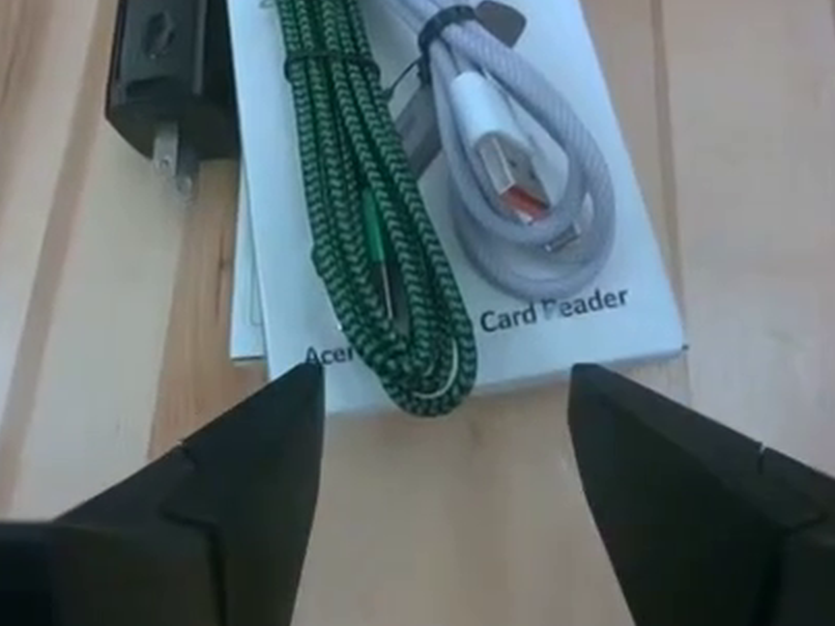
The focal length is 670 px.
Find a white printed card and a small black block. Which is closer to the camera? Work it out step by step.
White printed card: at (632, 285), depth ≈ 13.8 cm
Small black block: at (168, 48), depth ≈ 17.3 cm
Compare the depths: 13.8 < 17.3
Closer: white printed card
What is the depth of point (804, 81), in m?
0.178
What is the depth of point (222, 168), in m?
0.197
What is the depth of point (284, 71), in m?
0.151
